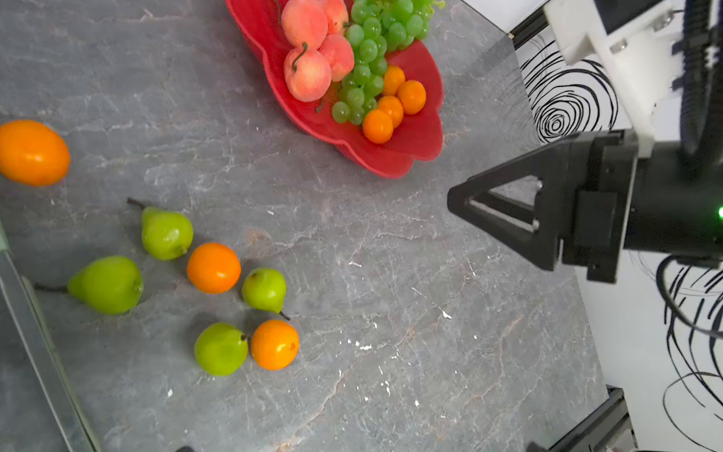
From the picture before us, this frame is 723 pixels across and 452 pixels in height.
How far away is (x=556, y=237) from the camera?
0.194 meters

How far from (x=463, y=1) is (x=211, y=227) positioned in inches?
25.07

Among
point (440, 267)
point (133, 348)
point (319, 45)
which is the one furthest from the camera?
point (440, 267)

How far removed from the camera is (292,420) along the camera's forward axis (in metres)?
0.249

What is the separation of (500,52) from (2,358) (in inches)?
32.20

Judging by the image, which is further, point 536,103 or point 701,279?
point 536,103

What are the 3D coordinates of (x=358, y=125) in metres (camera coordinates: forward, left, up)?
(0.386, 0.003, 0.099)

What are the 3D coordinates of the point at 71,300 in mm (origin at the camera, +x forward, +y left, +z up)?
(196, 166, -40)

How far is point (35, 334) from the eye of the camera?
0.167 m

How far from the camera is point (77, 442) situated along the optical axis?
0.533ft

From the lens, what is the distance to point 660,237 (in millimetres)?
181

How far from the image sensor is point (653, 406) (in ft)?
1.968

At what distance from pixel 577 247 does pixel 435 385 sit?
21.8cm

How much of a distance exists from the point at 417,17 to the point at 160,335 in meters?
0.364

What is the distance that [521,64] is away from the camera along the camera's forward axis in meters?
0.827

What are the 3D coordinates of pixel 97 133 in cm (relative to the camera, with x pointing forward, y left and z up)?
(23.3, 17.2, 5.6)

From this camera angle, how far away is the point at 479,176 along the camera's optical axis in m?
0.228

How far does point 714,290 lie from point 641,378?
0.184m

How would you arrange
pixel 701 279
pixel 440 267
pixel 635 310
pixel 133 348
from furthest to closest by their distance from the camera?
pixel 635 310, pixel 701 279, pixel 440 267, pixel 133 348

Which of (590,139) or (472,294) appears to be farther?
(472,294)

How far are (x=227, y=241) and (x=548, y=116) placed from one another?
0.756 metres

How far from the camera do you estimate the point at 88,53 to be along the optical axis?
0.808ft

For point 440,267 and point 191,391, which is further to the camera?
point 440,267
